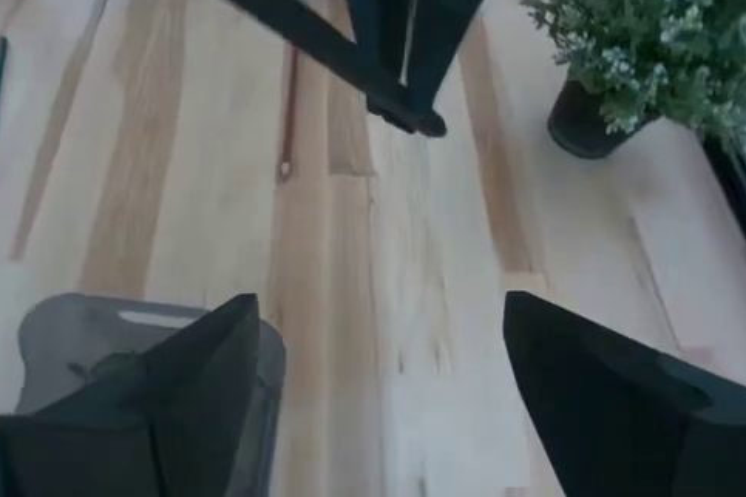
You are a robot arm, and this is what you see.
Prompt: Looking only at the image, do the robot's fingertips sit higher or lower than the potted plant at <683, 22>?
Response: lower

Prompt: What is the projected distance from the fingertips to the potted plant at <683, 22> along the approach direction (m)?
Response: 0.210 m

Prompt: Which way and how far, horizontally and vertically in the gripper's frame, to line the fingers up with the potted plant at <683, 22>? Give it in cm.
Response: 18.8 cm right / 6.3 cm up

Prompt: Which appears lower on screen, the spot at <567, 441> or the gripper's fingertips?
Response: the spot at <567, 441>

